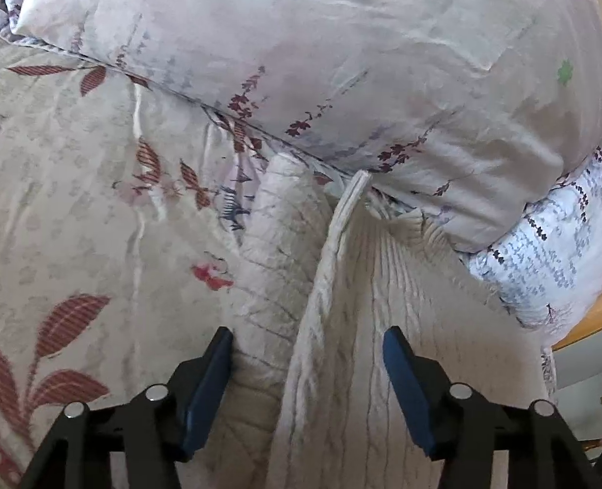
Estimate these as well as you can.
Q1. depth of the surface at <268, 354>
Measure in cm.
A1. 11.4 centimetres.

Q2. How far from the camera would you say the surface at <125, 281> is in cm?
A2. 10.4 centimetres.

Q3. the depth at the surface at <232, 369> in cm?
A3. 10.5 centimetres.

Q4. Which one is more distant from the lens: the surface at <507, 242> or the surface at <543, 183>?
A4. The surface at <507, 242>.

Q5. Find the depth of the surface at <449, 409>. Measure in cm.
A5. 6.8 centimetres.

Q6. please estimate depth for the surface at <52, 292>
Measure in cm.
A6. 8.3 centimetres.

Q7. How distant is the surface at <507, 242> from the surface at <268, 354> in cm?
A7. 33.5 centimetres.

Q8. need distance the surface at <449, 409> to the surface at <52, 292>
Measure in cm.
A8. 13.8 centimetres.

